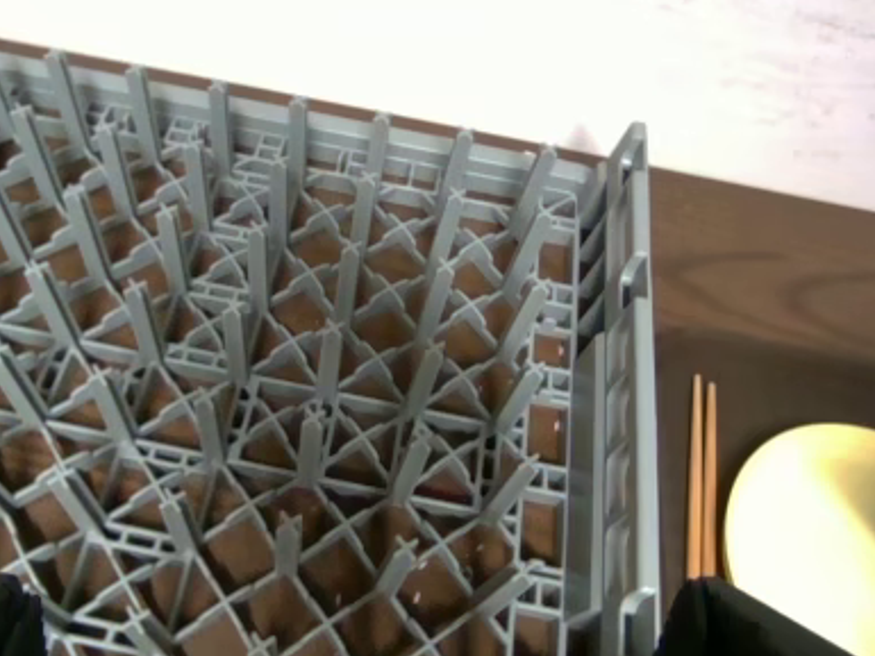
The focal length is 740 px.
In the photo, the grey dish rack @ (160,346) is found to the left of the gripper.
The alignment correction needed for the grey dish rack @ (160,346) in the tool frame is 11.1 cm to the left and 11.6 cm down.
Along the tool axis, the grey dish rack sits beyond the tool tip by 33.2 cm.
